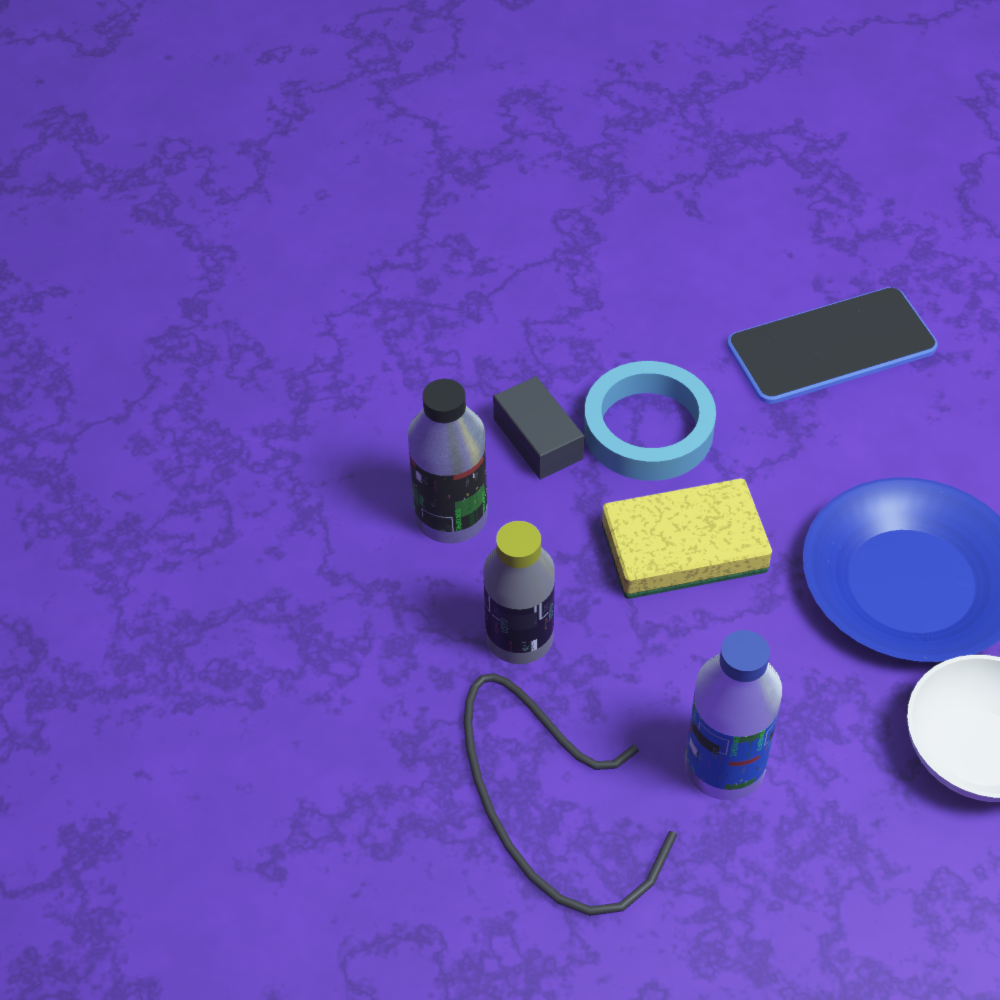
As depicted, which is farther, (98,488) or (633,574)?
(98,488)

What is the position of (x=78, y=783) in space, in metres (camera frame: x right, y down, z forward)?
(-0.288, 0.194, 1.210)

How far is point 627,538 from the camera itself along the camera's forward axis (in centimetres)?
129.4

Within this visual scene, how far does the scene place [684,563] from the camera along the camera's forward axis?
1.280 metres

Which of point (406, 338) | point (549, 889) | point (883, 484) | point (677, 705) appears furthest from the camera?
point (406, 338)

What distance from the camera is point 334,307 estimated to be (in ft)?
4.839

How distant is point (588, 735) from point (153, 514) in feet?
1.244

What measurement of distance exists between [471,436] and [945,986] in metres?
0.482

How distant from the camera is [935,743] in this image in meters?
1.213

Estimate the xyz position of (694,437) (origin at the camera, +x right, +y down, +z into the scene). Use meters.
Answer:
(0.149, -0.048, 1.354)

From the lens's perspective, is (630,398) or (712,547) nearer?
(712,547)

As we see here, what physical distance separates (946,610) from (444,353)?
1.474ft

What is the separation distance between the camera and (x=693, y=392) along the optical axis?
1381 mm

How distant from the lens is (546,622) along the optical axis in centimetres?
123.5

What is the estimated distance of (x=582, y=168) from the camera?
5.158ft

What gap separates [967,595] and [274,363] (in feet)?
1.884

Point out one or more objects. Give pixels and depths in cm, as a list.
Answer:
- block (538,427): 135.4 cm
- phone (831,345): 143.0 cm

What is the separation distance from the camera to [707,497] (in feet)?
4.318
